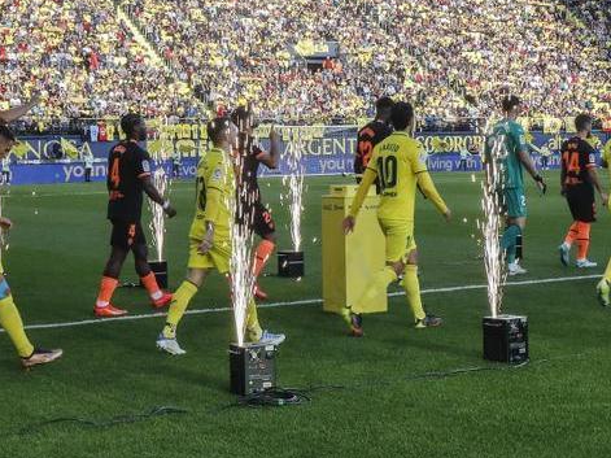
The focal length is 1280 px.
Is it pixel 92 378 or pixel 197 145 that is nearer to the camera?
pixel 92 378

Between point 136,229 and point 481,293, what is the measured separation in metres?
3.56

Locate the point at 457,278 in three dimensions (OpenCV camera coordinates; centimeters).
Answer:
(174, 56, 1462)

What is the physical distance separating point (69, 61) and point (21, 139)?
625cm

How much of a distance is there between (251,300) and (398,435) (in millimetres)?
3074

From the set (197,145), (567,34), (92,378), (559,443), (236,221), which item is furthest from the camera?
(567,34)

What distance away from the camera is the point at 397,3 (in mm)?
52637

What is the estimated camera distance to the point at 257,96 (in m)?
44.1

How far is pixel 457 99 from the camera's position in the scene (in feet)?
156

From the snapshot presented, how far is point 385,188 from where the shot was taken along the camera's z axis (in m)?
10.4

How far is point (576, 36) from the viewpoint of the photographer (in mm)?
55312

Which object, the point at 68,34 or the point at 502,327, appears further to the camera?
the point at 68,34

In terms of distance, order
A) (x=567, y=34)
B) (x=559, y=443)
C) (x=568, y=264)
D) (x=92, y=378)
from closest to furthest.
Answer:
(x=559, y=443)
(x=92, y=378)
(x=568, y=264)
(x=567, y=34)

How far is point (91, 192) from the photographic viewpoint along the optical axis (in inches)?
1265

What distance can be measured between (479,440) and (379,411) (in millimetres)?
884

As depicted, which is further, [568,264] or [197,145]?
[197,145]

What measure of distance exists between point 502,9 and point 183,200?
3001 cm

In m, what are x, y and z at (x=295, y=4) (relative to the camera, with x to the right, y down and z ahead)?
(-0.40, -8.86, 50.41)

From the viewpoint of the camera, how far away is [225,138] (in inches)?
411

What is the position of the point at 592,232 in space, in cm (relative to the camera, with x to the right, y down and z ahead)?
(454, 7, 2005)

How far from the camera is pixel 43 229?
21.9 m

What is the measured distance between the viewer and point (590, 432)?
22.5 ft

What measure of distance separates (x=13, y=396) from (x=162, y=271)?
20.3 ft
